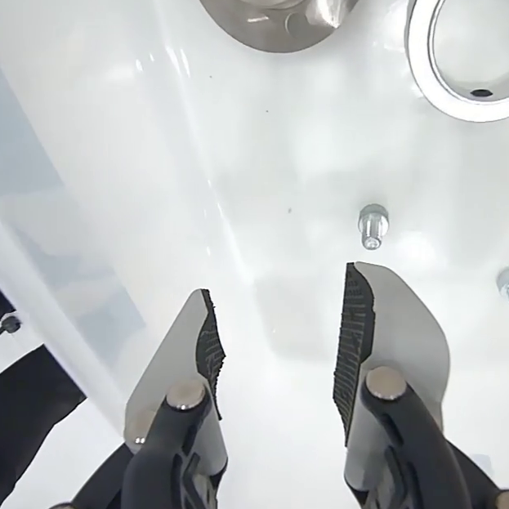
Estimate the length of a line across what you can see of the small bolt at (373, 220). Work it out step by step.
True span ≈ 1.9 cm
Endpoints: (373, 203), (373, 250)
Apparent span = 250 - 203 = 47 px
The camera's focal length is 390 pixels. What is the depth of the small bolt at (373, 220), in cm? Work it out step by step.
Depth = focal length * true span / apparent span = 390 * 1.9 / 47 = 15.8 cm
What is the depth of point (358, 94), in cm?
13.6
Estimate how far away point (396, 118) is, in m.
0.139
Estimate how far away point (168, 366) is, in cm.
9.6
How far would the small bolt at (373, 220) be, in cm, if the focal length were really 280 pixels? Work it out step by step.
Depth = focal length * true span / apparent span = 280 * 1.9 / 47 = 11.3 cm
